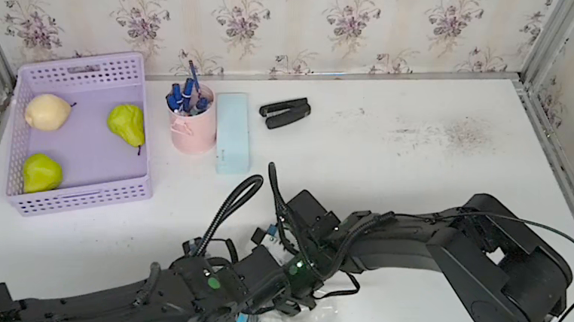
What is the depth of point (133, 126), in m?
1.078
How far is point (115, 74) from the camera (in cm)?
117.9
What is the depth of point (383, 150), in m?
1.108
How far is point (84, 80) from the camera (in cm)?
118.1
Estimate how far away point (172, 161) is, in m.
1.098
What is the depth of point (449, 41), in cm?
121.7
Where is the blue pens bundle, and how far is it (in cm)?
(189, 98), 107.5 cm
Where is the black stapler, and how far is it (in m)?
(285, 111), 1.134 m
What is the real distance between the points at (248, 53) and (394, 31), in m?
0.320
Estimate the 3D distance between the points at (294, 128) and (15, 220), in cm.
56.0
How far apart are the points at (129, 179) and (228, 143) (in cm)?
21.9
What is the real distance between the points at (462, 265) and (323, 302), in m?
0.382
